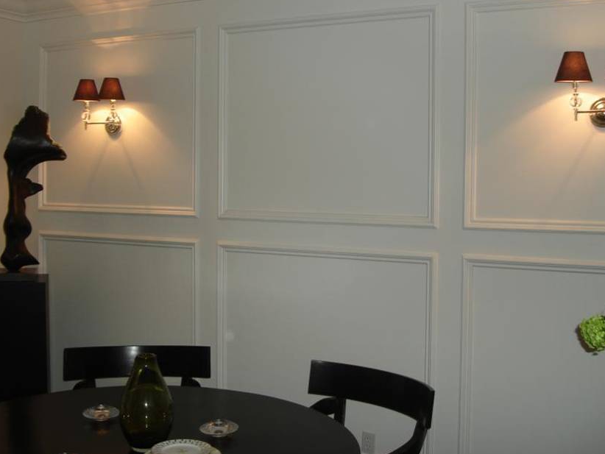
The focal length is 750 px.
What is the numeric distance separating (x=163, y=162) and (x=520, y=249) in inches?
75.0

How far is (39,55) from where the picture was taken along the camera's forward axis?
14.3 ft

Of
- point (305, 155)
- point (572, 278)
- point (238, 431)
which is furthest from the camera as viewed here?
point (305, 155)

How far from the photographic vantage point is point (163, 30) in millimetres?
3931

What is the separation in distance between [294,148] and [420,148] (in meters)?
0.63

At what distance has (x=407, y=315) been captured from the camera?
338 cm

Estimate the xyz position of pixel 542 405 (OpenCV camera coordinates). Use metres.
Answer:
(0.99, 0.74, 3.12)

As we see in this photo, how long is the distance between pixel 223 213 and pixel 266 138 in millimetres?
441

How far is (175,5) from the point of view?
12.8ft

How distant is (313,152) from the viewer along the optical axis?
3556 millimetres

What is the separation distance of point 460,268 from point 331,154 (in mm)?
799

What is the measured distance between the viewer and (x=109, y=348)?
9.24 ft

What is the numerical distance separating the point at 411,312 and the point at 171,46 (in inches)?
73.0

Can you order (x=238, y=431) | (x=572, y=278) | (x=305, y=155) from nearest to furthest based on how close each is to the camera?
(x=238, y=431), (x=572, y=278), (x=305, y=155)

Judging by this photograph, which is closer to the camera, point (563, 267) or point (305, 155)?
point (563, 267)

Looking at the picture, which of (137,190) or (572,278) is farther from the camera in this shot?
(137,190)

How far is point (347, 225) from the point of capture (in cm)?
348

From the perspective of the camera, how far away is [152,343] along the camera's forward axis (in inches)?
159

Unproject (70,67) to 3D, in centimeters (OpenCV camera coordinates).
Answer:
(-131, -90, 426)

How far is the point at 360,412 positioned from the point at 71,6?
8.81 ft

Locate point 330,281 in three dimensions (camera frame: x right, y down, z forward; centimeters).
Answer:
(13, 26, 354)

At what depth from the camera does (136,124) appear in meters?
4.07

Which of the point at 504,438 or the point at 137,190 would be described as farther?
the point at 137,190
